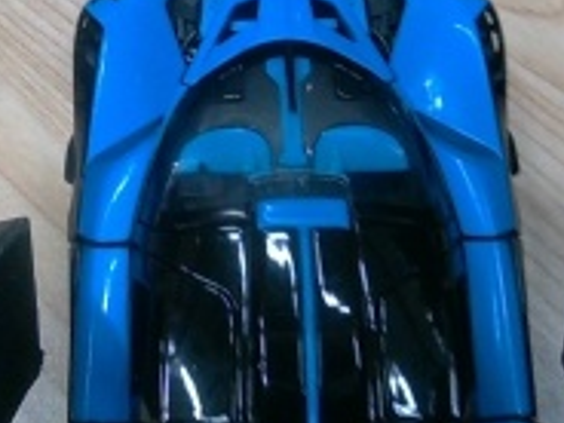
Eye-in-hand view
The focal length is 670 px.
**Question:** Could you tell me how far apart the surface at [274, 421] and the surface at [185, 341] really are?
**Answer:** 13 millimetres

**Question:** How far into the scene is the surface at [455, 262], counting from the camera?
**Answer:** 81 millimetres

**Question:** What's the camera's distance to the surface at [274, 421]?
**Answer:** 73 millimetres

**Question:** What's the depth of the surface at [286, 130] in this frame?
**Answer:** 84 millimetres

